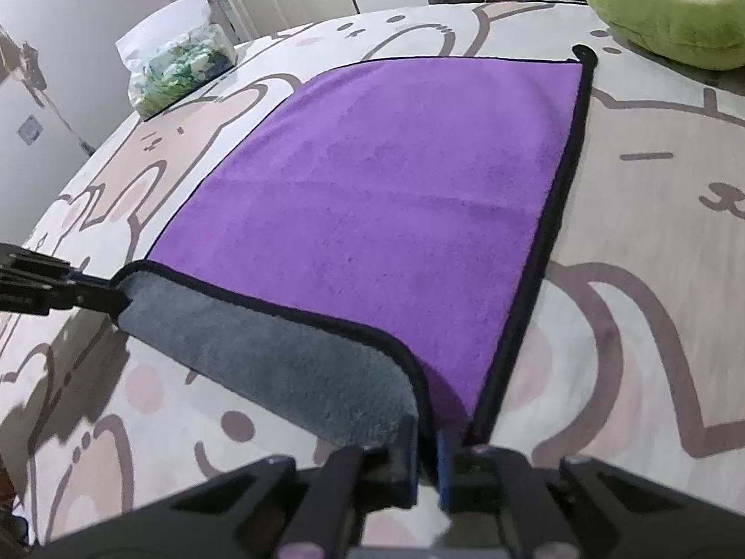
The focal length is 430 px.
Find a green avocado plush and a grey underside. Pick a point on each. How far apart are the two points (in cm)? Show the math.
Green avocado plush: pixel (690, 10), depth: about 20.5 cm
Grey underside: pixel (334, 386), depth: about 16.3 cm
Offset in the image plane: about 34.6 cm
Depth offset = 20.5 - 16.3 = 4.2 cm
Total distance = sqrt(offset in the image plane^2 + depth offset^2) = sqrt(34.6^2 + 4.2^2) = 34.9 cm
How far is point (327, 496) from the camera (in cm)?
7.4
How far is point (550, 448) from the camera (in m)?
0.158
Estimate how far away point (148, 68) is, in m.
0.463
